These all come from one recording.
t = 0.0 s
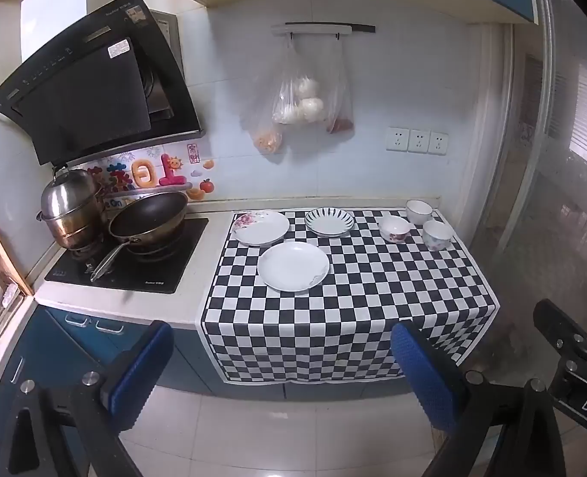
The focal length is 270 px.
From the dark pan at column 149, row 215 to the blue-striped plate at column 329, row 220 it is 65.4 centimeters.
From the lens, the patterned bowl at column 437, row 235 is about 75.9 centimeters away.
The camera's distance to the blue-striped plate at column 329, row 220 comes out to 92.8 centimeters.
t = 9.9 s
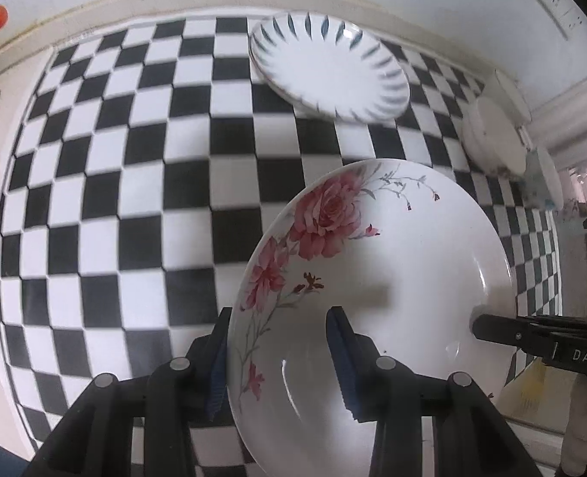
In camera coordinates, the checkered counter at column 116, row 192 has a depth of 17.8 centimeters.
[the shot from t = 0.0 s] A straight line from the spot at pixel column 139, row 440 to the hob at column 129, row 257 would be 93.6 centimeters long.
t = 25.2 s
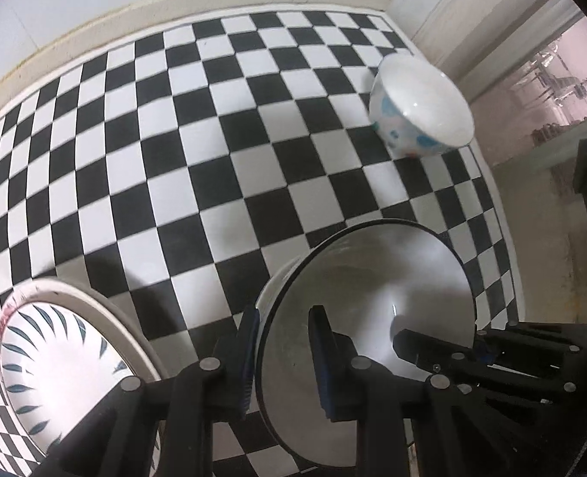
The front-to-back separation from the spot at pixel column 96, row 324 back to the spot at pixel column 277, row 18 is 11.5 centimeters.
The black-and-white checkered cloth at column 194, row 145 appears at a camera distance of 20.3 centimeters.
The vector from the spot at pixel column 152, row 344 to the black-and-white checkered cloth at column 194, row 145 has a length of 16.6 centimeters.
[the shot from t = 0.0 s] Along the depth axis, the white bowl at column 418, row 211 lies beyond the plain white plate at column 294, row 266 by 12.9 centimeters.
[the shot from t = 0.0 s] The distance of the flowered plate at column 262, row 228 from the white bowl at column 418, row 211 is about 56.3 centimeters.
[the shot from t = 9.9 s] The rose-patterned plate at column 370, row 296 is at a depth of 15.3 centimeters.
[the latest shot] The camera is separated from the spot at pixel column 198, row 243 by 19.3 centimeters.
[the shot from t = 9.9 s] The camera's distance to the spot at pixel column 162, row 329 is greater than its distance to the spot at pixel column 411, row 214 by 2.5 centimeters.
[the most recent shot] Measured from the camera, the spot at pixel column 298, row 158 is 22.0 centimeters away.
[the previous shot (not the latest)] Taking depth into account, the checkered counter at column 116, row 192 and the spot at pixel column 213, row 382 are 18.0 centimeters apart.
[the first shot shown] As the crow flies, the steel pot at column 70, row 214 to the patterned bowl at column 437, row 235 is 124.9 centimeters.
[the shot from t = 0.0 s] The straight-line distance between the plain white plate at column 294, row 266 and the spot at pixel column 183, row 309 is 32.8 centimeters.
